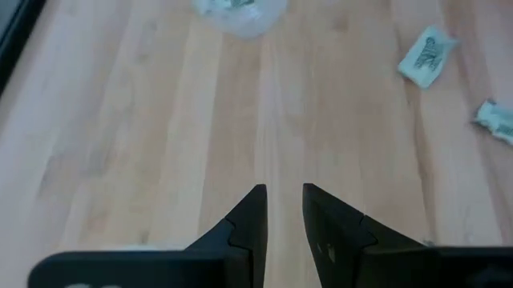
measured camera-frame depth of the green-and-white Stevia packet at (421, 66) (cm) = 23.6
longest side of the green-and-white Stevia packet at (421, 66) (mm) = 53
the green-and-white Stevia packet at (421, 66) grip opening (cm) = 3.2
